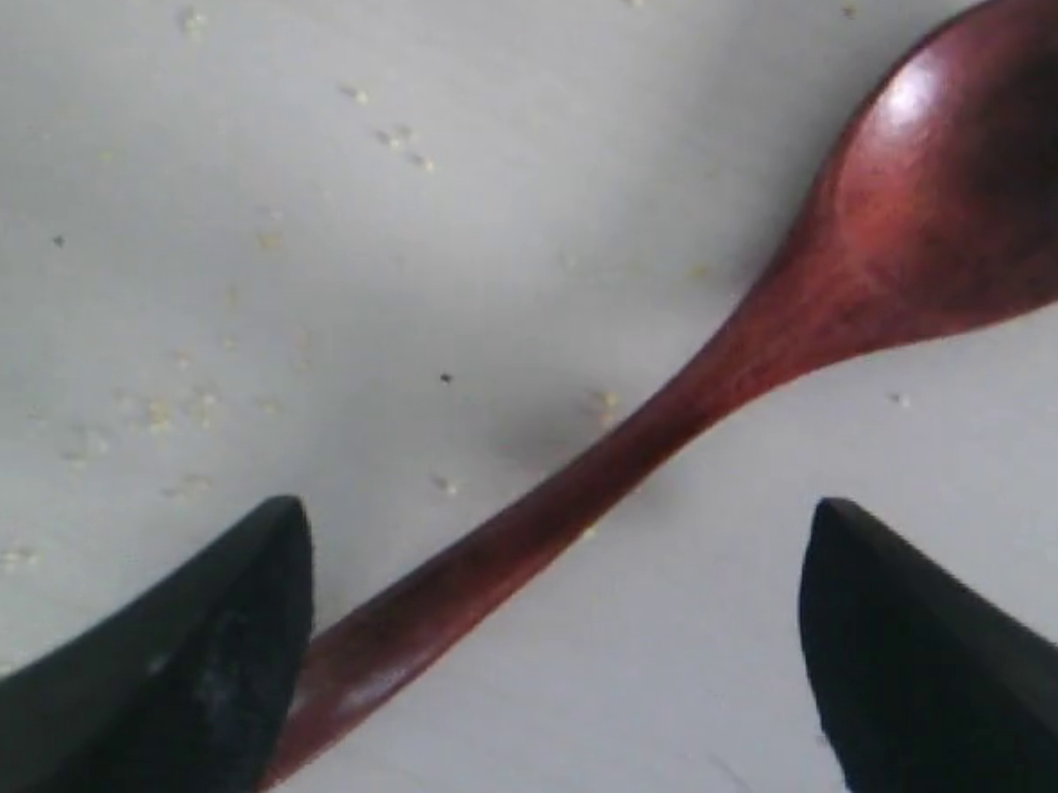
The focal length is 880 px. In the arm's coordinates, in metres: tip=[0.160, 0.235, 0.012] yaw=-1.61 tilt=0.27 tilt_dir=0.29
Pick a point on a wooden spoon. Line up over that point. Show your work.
Wooden spoon: pixel (976, 194)
Going straight down, the gripper lands at: (567, 533)
Offset right in the picture ≈ 0.054 m
Offset up in the picture ≈ 0.051 m
Picture right, in the arm's axes = (cos(yaw), sin(yaw)) = (cos(-1.61), sin(-1.61)) = (-0.039, -0.999)
Picture up, in the arm's axes = (-sin(yaw), cos(yaw)) = (0.999, -0.039)
Move = offset right × picture right + offset up × picture up = 0.054 × (-0.039, -0.999) + 0.051 × (0.999, -0.039) = (0.049, -0.056) m
New position = tip + move = (0.160, 0.235) + (0.049, -0.056) = (0.209, 0.179) m
Distance to move = √(0.049² + (-0.056)²) = 0.074 m
Already lined up (within 0.02 m)? 0.074 ≥ 0.02, so no
